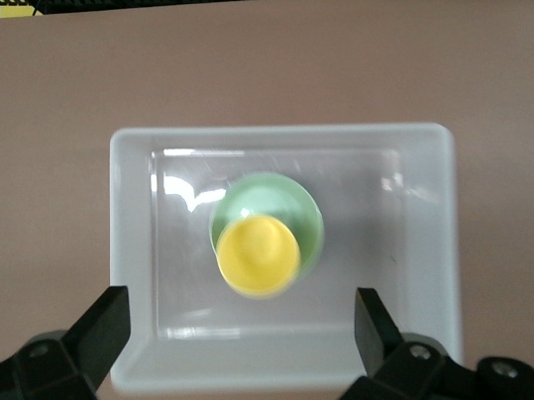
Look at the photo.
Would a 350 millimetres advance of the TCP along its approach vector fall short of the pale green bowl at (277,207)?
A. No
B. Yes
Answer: A. No
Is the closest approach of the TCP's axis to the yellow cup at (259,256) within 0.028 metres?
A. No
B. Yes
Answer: A. No
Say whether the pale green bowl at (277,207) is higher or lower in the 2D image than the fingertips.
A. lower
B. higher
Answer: B. higher
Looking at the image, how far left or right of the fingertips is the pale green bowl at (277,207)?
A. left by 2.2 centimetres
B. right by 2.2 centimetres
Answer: B. right by 2.2 centimetres
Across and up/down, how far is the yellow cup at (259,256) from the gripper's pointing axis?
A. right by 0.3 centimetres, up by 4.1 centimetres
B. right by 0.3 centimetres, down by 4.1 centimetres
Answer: B. right by 0.3 centimetres, down by 4.1 centimetres
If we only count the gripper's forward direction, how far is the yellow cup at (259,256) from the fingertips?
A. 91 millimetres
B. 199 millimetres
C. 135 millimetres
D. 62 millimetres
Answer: B. 199 millimetres
